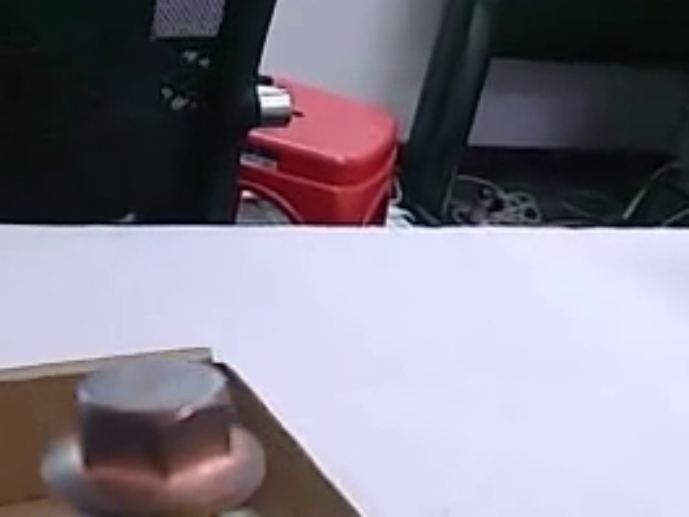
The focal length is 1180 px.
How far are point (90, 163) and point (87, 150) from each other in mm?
11

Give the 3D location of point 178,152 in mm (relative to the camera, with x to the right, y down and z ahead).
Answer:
(-119, -77, 846)

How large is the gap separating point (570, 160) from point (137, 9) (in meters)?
1.552

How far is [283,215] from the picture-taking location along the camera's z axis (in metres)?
1.447

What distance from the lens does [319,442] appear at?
369 millimetres

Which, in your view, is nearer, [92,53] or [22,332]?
[22,332]

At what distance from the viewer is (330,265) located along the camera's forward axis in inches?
19.11

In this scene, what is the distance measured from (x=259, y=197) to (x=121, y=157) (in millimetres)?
614

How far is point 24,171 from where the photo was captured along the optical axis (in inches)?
31.12

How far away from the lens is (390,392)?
0.406 metres

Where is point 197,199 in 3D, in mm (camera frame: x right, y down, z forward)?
(-109, -44, 871)

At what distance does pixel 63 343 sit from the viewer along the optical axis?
0.388 m

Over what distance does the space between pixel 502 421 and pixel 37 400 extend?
0.170 m

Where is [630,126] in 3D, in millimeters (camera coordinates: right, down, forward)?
(510, -236, 2231)

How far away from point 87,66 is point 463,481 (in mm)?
492

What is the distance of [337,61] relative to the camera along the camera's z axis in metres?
2.054

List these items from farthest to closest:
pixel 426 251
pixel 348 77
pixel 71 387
pixel 348 77
pixel 426 251
pixel 71 387

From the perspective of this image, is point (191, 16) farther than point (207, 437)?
Yes

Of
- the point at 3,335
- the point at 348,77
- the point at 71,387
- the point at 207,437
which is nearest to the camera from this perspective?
the point at 207,437

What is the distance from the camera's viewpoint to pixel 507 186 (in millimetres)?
2164

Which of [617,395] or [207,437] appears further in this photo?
[617,395]

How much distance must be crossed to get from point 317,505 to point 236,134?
59.6 cm

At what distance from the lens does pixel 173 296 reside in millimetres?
434
